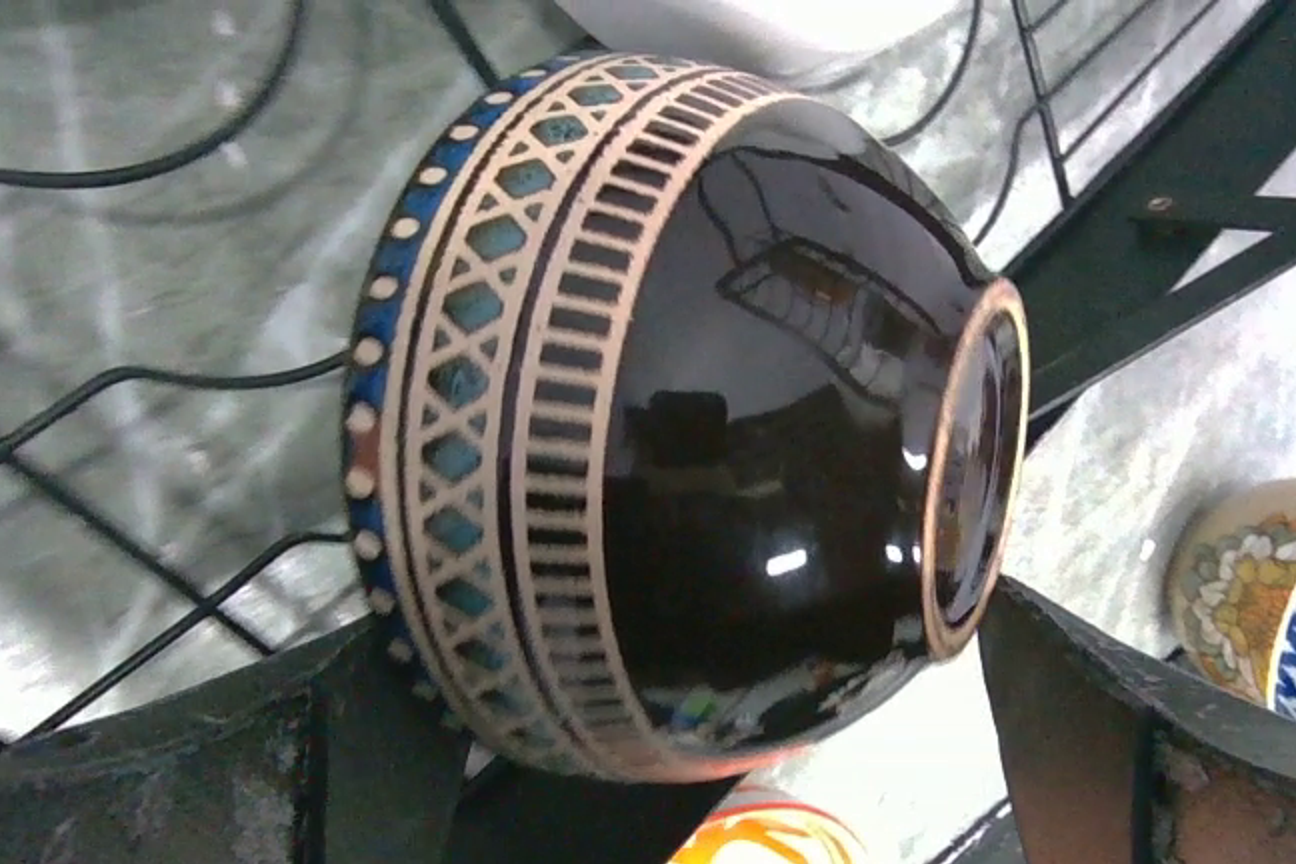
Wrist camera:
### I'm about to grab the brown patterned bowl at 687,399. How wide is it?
That'd be about 3.3 inches.

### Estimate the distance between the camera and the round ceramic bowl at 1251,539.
It's about 14.0 inches away.

